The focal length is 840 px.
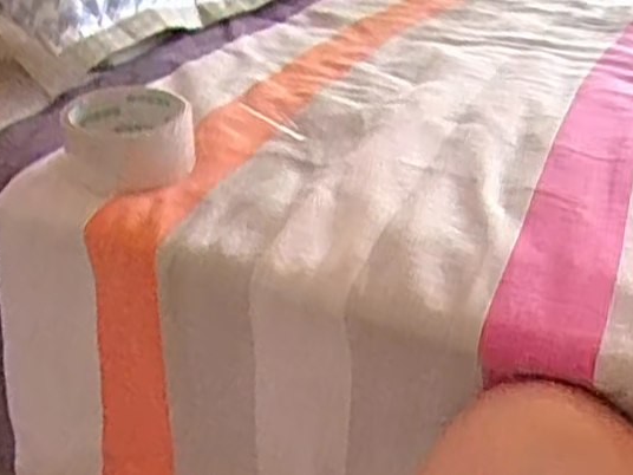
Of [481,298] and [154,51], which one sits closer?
[481,298]

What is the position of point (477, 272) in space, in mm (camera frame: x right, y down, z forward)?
(92, 20, 476)

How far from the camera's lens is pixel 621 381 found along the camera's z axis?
417 millimetres

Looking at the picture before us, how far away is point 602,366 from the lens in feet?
1.380

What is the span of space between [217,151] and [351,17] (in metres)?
0.411

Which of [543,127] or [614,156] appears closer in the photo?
[614,156]

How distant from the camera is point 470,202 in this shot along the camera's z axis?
536mm

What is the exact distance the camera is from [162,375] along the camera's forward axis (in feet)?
1.833

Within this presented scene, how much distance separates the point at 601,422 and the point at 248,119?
34.6 cm

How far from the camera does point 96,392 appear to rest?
0.589 meters

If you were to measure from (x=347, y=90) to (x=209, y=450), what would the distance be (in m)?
0.330

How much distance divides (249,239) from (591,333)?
0.205m

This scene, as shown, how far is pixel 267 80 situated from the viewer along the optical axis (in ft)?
2.408

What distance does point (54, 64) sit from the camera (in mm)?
670

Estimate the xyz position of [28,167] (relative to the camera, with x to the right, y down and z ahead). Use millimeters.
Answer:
(-198, -48, 578)

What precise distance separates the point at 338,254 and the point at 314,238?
0.021 m

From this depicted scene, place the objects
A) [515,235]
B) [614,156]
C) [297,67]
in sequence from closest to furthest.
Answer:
[515,235]
[614,156]
[297,67]

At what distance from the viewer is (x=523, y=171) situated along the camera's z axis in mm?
571

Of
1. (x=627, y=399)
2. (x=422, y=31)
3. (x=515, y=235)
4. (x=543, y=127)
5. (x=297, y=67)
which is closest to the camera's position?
(x=627, y=399)

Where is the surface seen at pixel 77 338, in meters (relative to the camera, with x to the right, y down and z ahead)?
(-0.164, 0.069, 0.576)

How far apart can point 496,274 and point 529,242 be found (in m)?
0.038

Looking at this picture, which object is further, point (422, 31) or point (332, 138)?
point (422, 31)

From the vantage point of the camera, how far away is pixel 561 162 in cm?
56.9
